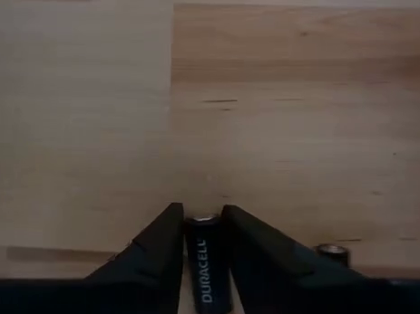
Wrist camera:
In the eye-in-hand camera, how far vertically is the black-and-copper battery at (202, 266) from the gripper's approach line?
0.6 centimeters down

